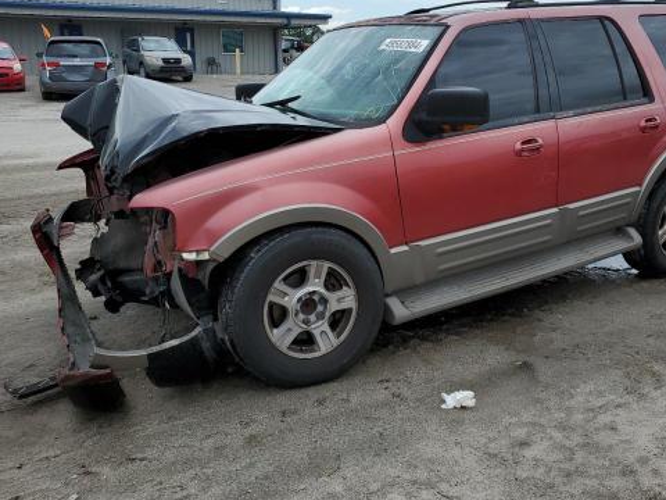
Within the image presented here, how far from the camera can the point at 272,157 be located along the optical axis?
344 centimetres

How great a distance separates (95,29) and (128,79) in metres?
33.6

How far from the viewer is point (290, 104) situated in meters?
4.37

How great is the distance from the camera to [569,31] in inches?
174

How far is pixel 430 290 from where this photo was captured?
3925 millimetres

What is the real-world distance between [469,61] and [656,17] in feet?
6.14

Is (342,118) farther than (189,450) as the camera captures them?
Yes

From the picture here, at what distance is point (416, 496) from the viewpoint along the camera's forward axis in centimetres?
276

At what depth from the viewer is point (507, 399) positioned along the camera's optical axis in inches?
137

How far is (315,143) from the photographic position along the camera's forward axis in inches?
139

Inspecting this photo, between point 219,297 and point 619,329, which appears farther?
point 619,329

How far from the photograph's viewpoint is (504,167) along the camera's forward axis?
399cm

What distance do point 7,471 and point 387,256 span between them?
76.4 inches

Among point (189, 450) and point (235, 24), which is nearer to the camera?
point (189, 450)

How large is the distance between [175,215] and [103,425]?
102cm

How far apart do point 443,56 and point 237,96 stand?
81.3 inches

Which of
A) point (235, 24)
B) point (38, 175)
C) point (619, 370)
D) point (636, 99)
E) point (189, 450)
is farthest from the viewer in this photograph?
point (235, 24)

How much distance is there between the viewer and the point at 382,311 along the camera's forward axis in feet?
12.1

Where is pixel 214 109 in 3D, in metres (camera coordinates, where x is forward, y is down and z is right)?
(3.69, -0.72, -0.61)

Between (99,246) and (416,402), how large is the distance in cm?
205

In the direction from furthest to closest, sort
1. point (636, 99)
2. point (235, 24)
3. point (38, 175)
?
point (235, 24)
point (38, 175)
point (636, 99)

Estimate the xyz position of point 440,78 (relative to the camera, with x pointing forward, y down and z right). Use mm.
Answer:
(3880, -944, 592)

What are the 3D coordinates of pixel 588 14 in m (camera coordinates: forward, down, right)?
(4.57, -1.55, 1.69)
